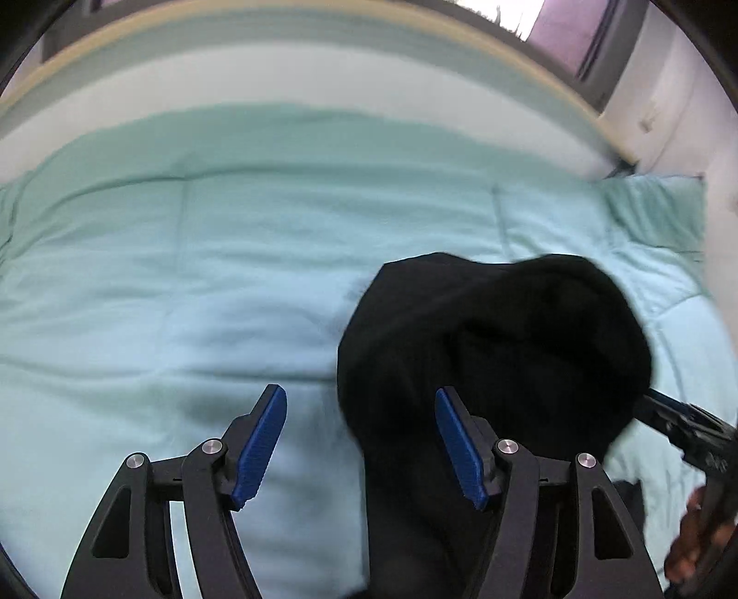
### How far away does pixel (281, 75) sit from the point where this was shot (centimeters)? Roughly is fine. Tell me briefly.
Looks like 30 centimeters.

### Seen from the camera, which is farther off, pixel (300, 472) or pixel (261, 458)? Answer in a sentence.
Pixel (300, 472), it's more distant.

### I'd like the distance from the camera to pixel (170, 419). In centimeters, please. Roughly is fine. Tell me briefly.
About 14 centimeters from the camera.

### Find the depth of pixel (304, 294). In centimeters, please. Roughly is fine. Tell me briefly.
Somewhere near 20 centimeters.

